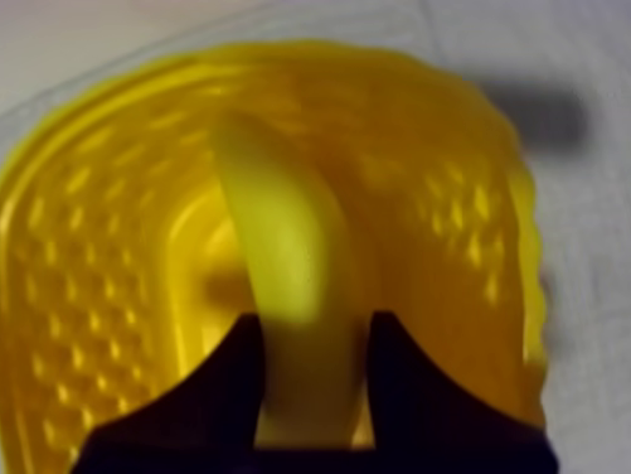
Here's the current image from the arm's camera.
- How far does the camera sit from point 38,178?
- 157 mm.
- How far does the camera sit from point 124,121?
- 160 mm.
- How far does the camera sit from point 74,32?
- 232 mm.
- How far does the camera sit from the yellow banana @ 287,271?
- 124 mm.
